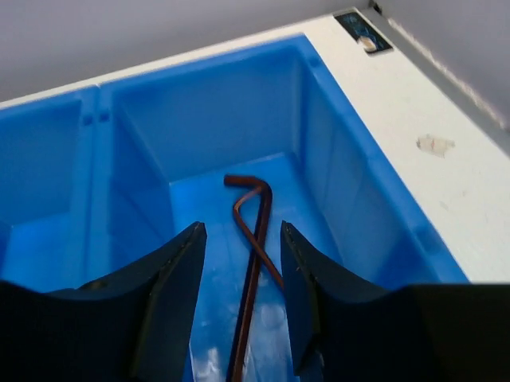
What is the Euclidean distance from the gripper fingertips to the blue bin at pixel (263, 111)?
Looks like 0.133 m.
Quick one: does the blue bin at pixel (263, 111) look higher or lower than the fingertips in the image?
The blue bin at pixel (263, 111) is higher in the image.
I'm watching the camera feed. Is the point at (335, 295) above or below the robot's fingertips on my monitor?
In the photo, the point at (335, 295) is below the robot's fingertips.
